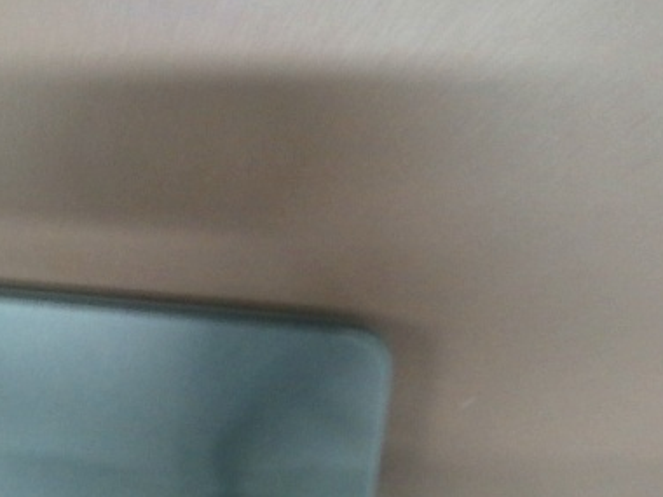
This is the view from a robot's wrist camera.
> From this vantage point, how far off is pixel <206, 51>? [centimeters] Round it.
I'd estimate 15 centimeters.
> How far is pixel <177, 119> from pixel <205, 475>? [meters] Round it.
It's about 0.09 meters.
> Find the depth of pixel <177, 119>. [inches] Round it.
Roughly 6 inches from the viewpoint.
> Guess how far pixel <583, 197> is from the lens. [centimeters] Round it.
Somewhere near 16 centimeters.
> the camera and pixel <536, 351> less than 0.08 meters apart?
no
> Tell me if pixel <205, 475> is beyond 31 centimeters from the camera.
no
